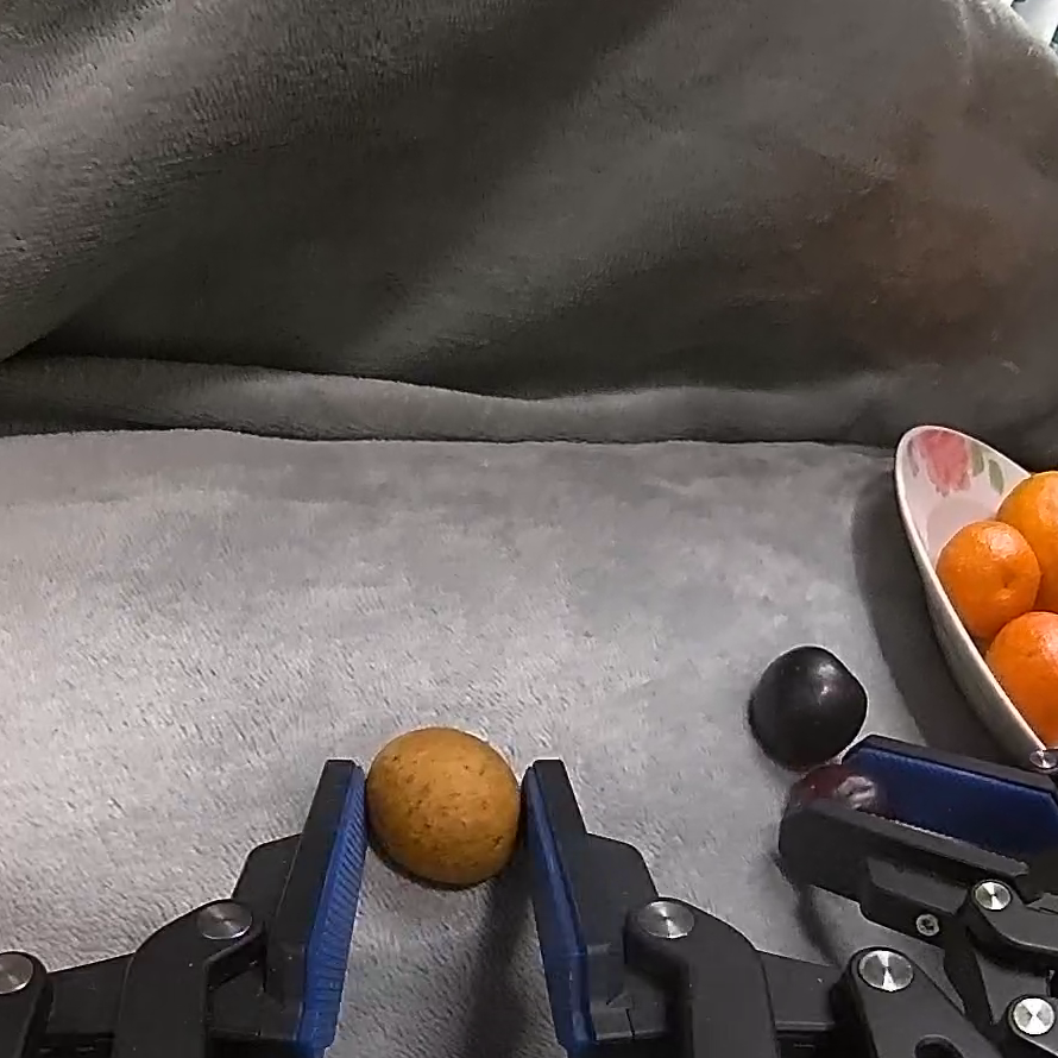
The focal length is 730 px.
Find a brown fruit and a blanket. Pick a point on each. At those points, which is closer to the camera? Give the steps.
Brown fruit: pixel (442, 806), depth ≈ 11.0 cm
Blanket: pixel (104, 637), depth ≈ 13.2 cm
Depths: 11.0 < 13.2
Answer: brown fruit
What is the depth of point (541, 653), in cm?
15.7
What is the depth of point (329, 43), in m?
0.11
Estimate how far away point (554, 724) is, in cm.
14.6
